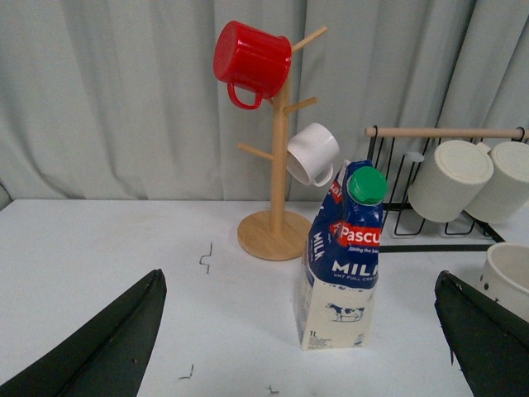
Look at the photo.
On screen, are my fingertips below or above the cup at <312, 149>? Below.
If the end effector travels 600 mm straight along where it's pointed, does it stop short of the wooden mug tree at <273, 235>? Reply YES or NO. NO.
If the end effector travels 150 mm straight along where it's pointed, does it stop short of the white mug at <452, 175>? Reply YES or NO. YES.
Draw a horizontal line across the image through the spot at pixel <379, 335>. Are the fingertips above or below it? Above.
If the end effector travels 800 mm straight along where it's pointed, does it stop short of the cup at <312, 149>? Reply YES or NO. NO.
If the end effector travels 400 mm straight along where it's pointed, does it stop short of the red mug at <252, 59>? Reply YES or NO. NO.
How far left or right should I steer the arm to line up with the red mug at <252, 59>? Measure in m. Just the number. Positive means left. 0.021
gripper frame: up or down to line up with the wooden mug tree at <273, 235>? down
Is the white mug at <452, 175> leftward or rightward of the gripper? right
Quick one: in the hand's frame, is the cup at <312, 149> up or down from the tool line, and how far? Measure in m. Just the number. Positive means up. -0.097
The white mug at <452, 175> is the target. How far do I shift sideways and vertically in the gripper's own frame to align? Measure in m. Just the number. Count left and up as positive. [-0.229, -0.107]
